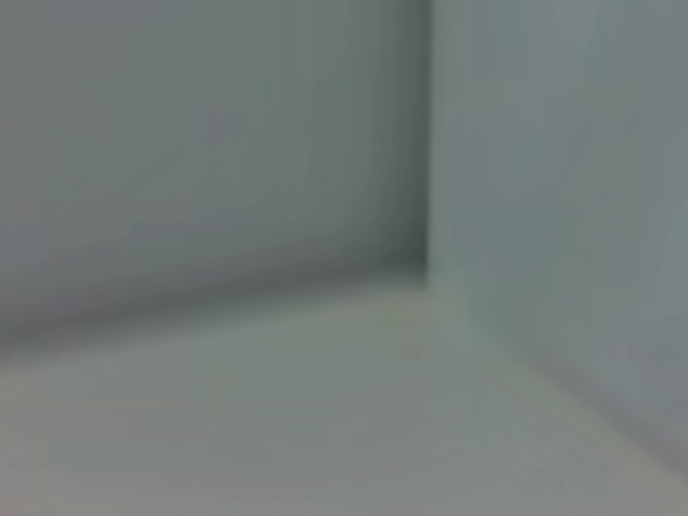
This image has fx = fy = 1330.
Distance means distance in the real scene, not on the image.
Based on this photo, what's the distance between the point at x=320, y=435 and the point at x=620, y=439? approximately 5.8 in
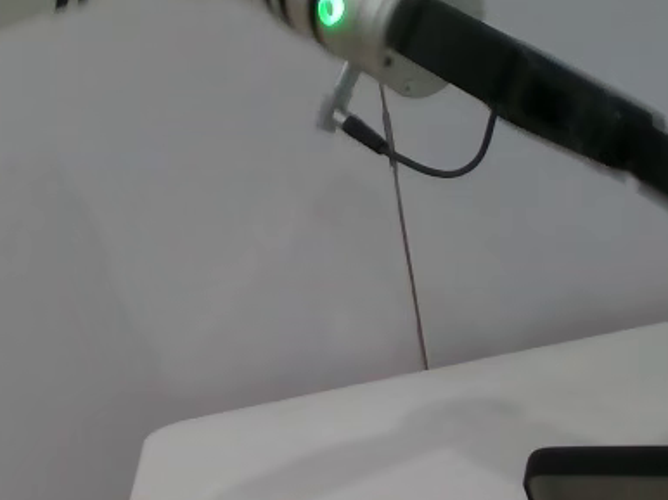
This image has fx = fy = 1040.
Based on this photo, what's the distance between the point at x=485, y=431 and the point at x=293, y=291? approximately 7.8 in
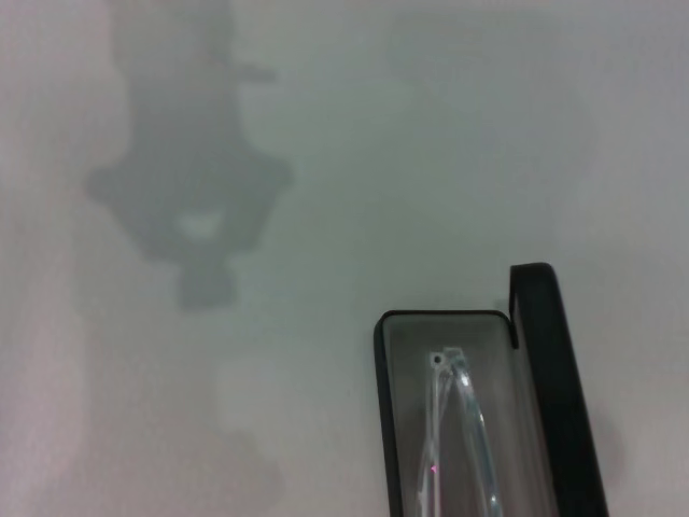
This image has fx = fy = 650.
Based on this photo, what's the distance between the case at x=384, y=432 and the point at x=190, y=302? approximately 4.1 in
